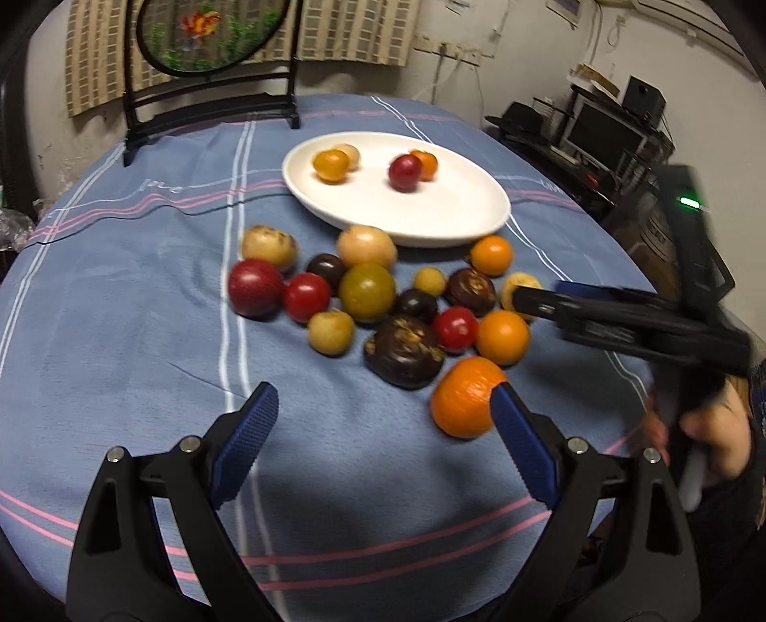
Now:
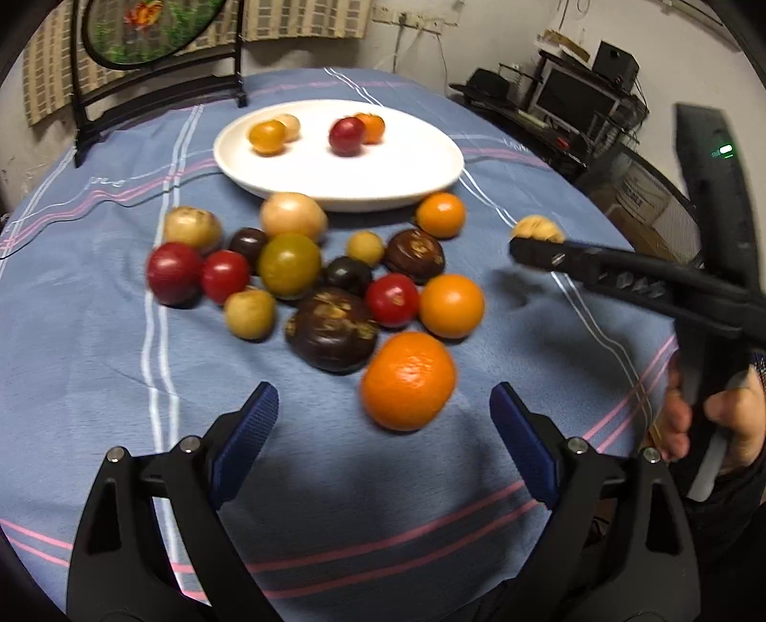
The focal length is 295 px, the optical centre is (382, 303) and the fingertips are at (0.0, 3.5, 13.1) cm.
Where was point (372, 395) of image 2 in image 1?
[442, 407]
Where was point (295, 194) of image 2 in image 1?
[372, 228]
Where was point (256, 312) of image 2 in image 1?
[341, 332]
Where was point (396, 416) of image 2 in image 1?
[461, 425]
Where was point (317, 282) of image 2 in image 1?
[392, 309]
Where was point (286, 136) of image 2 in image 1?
[348, 165]
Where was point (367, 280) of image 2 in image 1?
[434, 310]
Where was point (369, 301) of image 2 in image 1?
[437, 329]
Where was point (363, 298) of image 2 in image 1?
[430, 326]
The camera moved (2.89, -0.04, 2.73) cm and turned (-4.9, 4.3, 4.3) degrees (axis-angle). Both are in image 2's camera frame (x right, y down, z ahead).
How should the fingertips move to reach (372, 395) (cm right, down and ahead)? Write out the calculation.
Same point in image 1: (442, 407)
Lens distortion: too large to triangulate
Estimated depth ≈ 11.8 cm
Right of the camera = (x − centre x) × depth / focal length = (372 − 382) × 11.8 / 295 = -0.4 cm
Down from the camera = (y − centre y) × depth / focal length = (395 − 303) × 11.8 / 295 = 3.7 cm
Offset = (right, down, depth) − fingertips = (-0.4, 3.7, 11.8) − (0.0, 3.5, 13.1) = (-0.4, 0.2, -1.3) cm
Would closing now pinch that exact spot? yes
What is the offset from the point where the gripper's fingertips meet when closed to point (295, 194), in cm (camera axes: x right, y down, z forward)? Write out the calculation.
Same point in image 1: (372, 228)
Lens distortion: too large to triangulate
Estimated depth ≈ 17.6 cm
Right of the camera ≈ -5.7 cm
Down from the camera ≈ -7.1 cm
Offset = (right, down, depth) − fingertips = (-5.7, -7.1, 17.6) − (0.0, 3.5, 13.1) = (-5.7, -10.6, 4.5) cm
Would closing now pinch that exact spot? no
